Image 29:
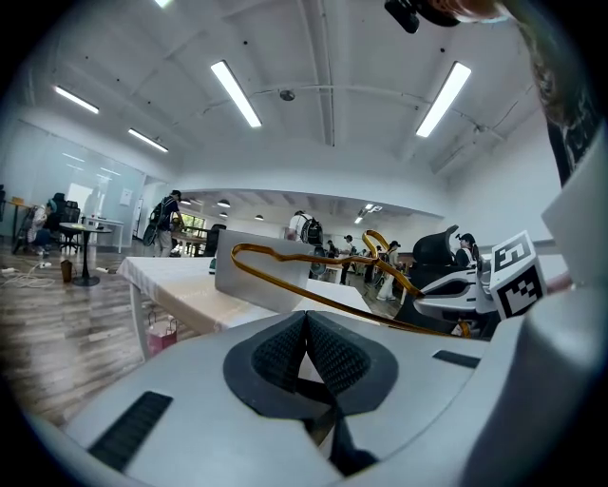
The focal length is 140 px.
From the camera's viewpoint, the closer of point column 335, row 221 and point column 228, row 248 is point column 228, row 248.
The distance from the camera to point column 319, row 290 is 0.9 m.
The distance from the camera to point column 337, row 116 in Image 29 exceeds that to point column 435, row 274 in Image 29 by 1.7 m.
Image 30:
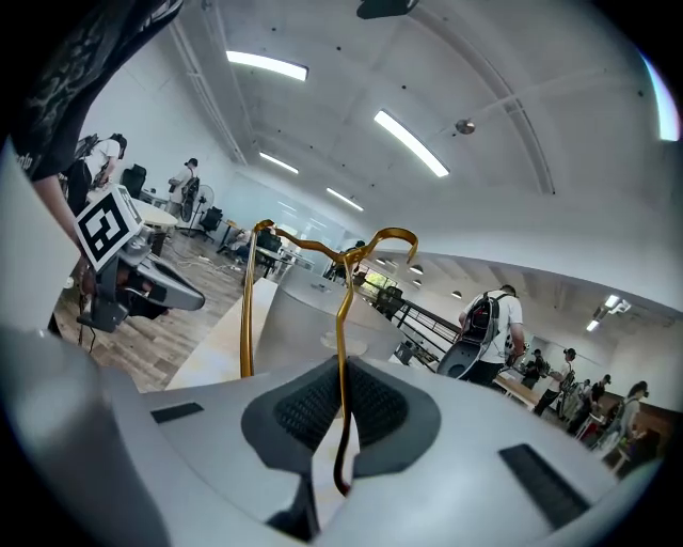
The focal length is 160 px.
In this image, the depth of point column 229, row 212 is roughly 5.4 m.
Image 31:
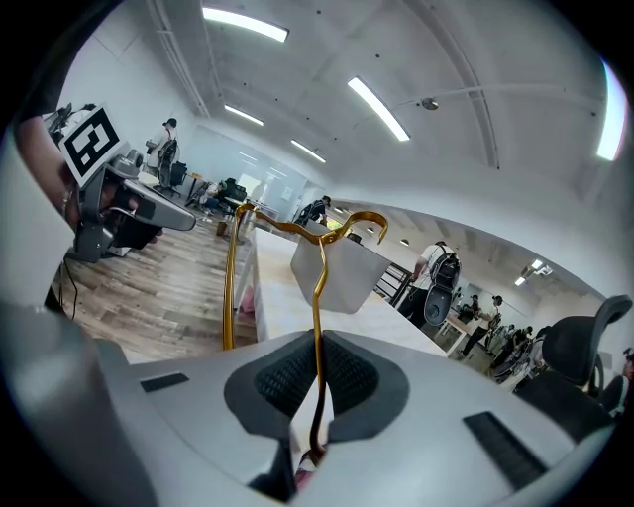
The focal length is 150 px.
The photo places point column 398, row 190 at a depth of 3.5 m.
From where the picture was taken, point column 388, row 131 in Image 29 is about 2.5 m away.
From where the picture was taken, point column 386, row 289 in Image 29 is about 3.6 m away.
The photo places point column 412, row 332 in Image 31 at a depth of 0.7 m.
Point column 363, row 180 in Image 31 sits 4.8 m from the camera.
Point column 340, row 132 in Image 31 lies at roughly 4.0 m from the camera.
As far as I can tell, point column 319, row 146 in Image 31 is 5.4 m from the camera.
